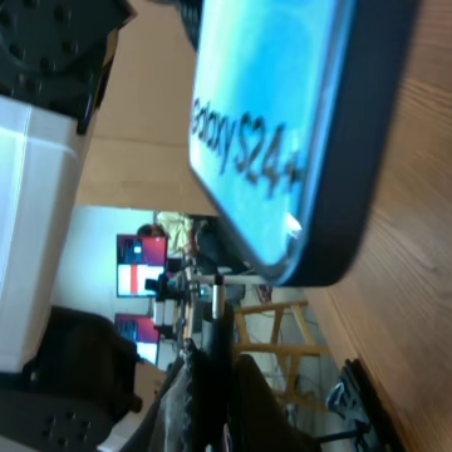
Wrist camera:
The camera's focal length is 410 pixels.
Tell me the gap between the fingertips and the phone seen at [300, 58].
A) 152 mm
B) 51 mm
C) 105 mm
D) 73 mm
D
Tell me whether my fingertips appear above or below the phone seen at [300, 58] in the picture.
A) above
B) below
B
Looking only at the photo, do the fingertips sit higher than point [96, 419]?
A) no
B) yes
B
